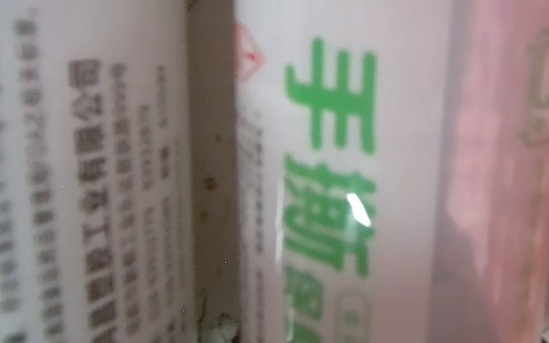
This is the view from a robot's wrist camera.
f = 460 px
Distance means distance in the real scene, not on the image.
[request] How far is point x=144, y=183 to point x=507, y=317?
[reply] Somewhere around 5.1 cm.
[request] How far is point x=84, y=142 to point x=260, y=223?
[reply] Somewhere around 2.3 cm.
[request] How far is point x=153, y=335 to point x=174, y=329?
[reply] Somewhere around 0.5 cm.
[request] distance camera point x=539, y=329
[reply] Estimated at 6.5 cm.
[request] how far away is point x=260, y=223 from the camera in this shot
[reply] Somewhere near 6.3 cm.
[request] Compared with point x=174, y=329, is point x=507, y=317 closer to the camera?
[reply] Yes.
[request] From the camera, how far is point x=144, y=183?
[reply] Looks like 6.8 cm.
